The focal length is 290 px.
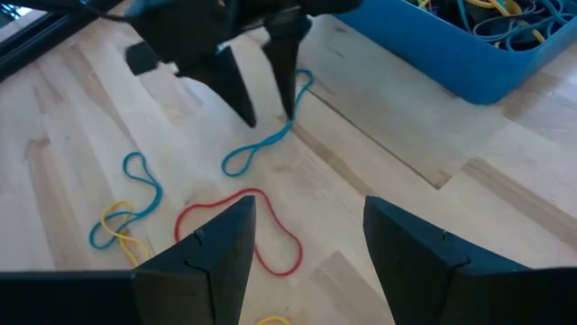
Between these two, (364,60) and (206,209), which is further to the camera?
(364,60)

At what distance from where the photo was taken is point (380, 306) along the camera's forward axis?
0.198 meters

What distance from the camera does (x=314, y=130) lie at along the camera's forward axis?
279mm

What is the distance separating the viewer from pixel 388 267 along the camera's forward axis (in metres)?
0.088

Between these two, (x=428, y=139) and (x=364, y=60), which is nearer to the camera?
(x=428, y=139)

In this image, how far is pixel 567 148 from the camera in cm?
21.7

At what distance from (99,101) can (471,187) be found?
0.430 m

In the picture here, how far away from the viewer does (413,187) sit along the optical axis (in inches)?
9.10

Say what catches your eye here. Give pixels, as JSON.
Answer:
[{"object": "blue band", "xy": [261, 143]}]

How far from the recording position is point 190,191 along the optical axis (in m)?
0.280

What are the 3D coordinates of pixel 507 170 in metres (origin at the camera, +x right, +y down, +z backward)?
(0.167, 0.007, -0.220)

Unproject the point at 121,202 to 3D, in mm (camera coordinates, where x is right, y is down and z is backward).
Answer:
(-166, 42, -294)

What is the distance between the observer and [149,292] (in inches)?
1.44

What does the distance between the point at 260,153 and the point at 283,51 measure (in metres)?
0.103

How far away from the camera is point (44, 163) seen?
1.150 ft

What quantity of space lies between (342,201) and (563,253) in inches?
5.71

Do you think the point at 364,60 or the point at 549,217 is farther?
the point at 364,60

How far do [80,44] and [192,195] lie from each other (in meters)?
0.379
